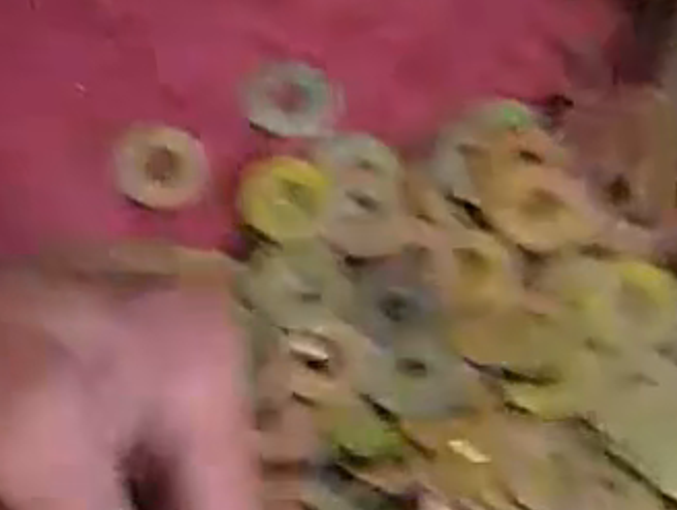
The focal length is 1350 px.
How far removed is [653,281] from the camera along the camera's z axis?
1.166ft

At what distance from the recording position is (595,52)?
1.294 ft

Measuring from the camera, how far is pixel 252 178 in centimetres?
36.2

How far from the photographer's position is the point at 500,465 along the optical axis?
332 mm

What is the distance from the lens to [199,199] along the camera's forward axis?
363 mm

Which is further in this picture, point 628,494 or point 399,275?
point 399,275

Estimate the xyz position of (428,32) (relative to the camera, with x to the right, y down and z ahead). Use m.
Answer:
(0.027, -0.067, 0.410)

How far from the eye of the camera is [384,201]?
0.37 m

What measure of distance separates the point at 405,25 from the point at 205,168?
3.53 inches

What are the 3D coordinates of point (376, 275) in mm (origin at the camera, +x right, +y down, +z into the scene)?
(10, 5, 358)

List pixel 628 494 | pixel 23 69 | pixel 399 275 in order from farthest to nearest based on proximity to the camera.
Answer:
pixel 23 69, pixel 399 275, pixel 628 494

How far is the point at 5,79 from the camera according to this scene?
1.755 ft

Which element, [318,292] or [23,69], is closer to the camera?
[318,292]

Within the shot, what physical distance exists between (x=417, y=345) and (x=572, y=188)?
2.43 inches

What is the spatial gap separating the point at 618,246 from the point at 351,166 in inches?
2.90

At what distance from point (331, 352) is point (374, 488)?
0.119 feet

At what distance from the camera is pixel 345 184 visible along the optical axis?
366 mm

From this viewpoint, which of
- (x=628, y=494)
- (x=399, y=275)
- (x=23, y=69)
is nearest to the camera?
(x=628, y=494)

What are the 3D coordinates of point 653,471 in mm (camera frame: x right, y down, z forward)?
(76, 52, 329)

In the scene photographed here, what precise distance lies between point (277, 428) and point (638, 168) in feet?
0.41

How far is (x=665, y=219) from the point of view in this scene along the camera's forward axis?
36.5 centimetres

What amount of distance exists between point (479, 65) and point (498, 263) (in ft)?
0.23

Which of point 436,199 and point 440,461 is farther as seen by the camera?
point 436,199
